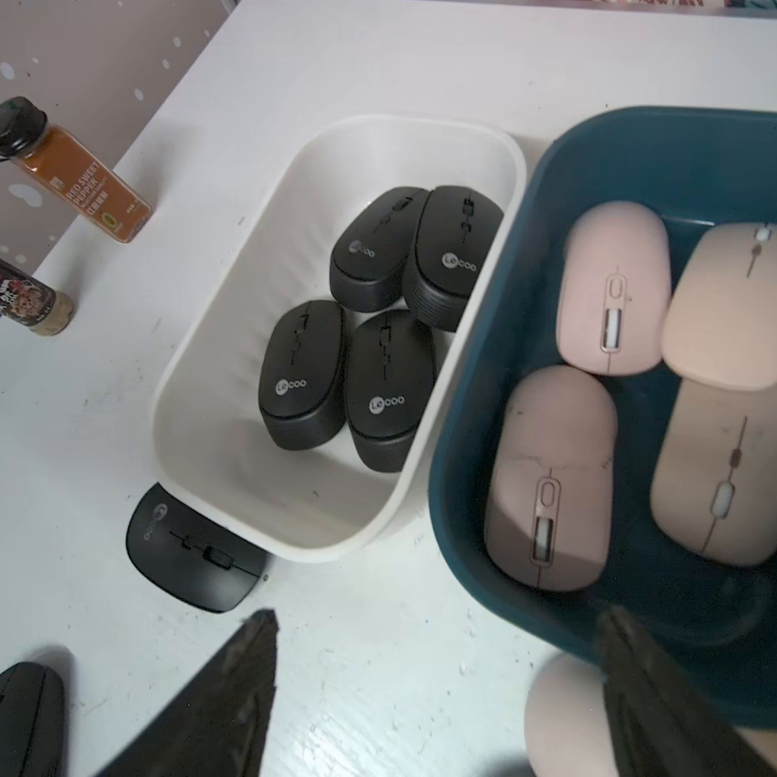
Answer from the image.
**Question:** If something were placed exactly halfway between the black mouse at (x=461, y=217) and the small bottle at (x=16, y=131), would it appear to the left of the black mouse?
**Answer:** Yes

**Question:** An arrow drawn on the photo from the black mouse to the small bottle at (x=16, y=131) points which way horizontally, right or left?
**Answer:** Left

